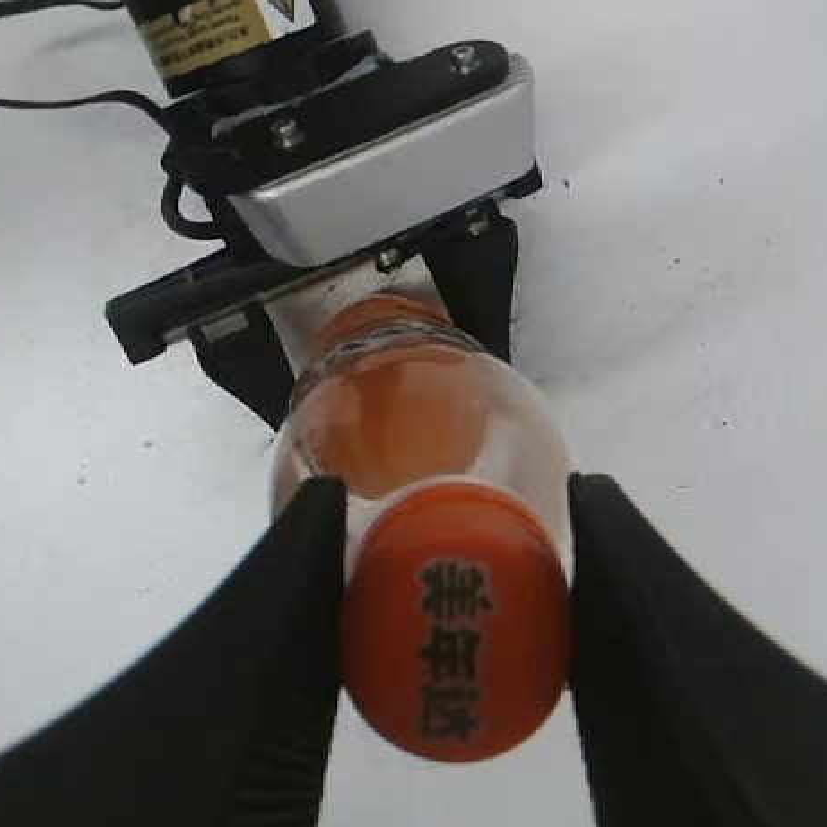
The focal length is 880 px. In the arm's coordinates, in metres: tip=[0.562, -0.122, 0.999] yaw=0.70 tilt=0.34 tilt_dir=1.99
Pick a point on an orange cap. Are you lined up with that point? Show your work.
Orange cap: pixel (456, 619)
Where the gripper would land: (460, 551)
Gap right in the image: about -0.002 m
Gap up in the image: about -0.002 m
Image right, in the arm's axes = (cos(yaw), sin(yaw)) = (cos(0.70), sin(0.70)) = (0.765, 0.644)
Image up, in the arm's axes = (-sin(yaw), cos(yaw)) = (-0.644, 0.765)
Move = gap right * image right + gap up * image up = -0.002 * (0.765, 0.644) + (-0.002) * (-0.644, 0.765) = (0.000, -0.003) m
Goal = tip + move = (0.562, -0.122) + (0.000, -0.003) = (0.562, -0.125) m
Distance to move = sqrt(0.000^2 + (-0.003)^2) = 0.003 m
Lined up (within 0.02 m)? 0.003 < 0.02, so yes
